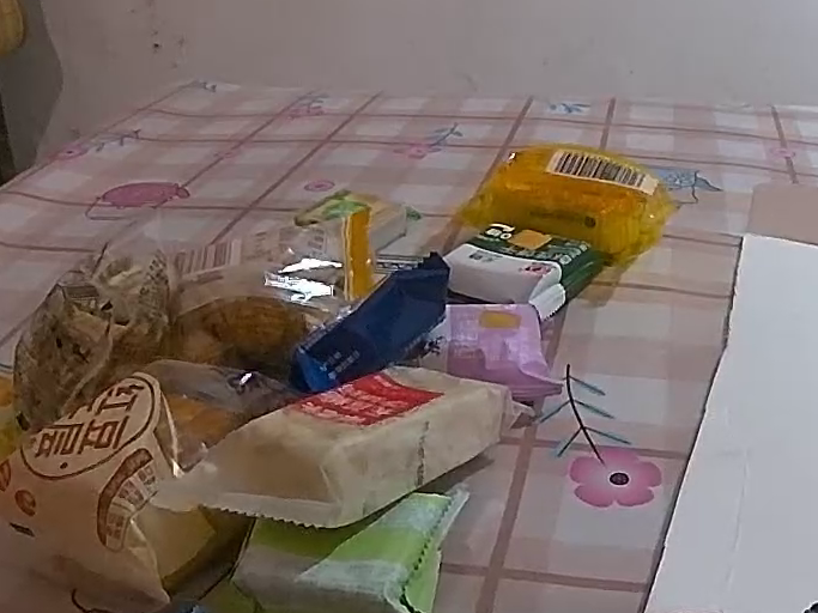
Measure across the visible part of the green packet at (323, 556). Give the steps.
Actual size: about 5.2 cm
Edges: (242, 547), (438, 570)
Size in pixels = sqrt((438 - 242)^2 + (570 - 547)^2) = 197 px
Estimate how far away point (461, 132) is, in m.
0.575
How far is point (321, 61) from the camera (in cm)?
114.4
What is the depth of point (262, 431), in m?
0.227
